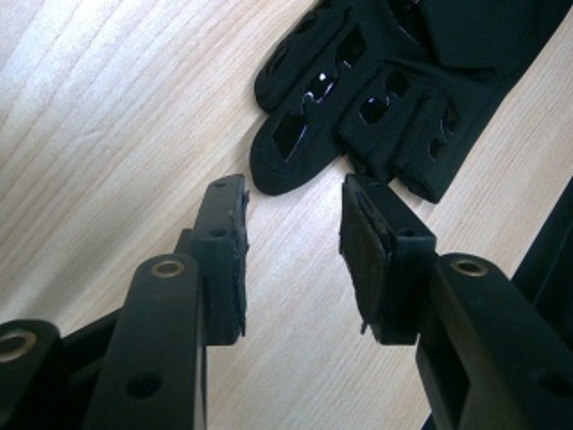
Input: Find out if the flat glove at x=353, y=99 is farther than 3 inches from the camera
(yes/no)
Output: Yes.
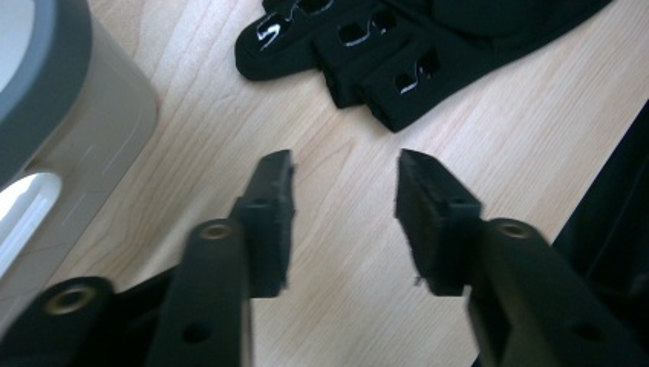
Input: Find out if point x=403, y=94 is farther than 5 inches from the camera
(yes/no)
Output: Yes.
